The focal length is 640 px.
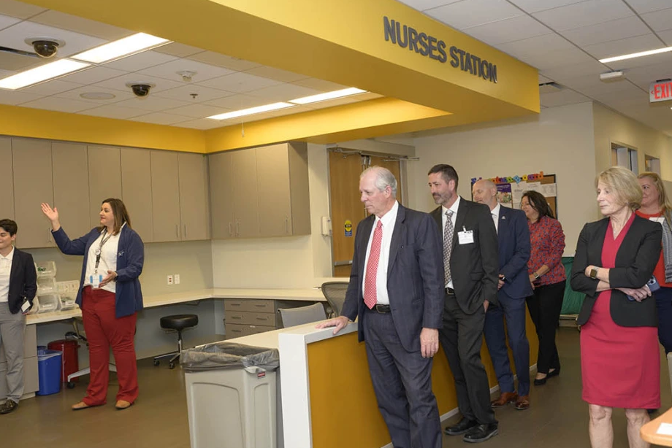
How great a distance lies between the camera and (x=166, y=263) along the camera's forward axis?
28.1ft

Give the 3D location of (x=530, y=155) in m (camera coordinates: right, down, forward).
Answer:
(2.66, -0.93, 8.67)

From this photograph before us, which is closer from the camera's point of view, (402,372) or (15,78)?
(402,372)

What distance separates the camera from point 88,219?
7.25 metres

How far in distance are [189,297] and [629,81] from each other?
5.79m

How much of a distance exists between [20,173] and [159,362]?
272cm

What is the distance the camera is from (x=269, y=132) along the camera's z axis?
26.2ft

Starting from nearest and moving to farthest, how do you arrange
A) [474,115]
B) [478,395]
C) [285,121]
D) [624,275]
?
[624,275], [478,395], [474,115], [285,121]

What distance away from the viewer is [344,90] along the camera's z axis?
6.56m

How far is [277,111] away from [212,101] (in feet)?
3.14

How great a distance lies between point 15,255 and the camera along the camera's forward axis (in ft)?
20.0

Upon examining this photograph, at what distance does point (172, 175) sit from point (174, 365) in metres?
2.41

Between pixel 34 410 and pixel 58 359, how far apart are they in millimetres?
744

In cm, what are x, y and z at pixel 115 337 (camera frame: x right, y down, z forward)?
(-201, 103, 582)

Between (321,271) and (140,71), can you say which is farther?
(321,271)

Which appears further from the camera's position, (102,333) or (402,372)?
(102,333)

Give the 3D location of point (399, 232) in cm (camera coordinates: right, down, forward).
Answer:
(35, 5, 344)

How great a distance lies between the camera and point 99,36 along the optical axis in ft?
14.8

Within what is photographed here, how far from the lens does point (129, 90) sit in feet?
20.0

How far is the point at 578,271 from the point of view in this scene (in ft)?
10.3

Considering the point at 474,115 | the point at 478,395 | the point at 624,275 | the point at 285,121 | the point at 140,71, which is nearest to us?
the point at 624,275

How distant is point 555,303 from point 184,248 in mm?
5123

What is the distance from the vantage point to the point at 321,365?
12.0 ft
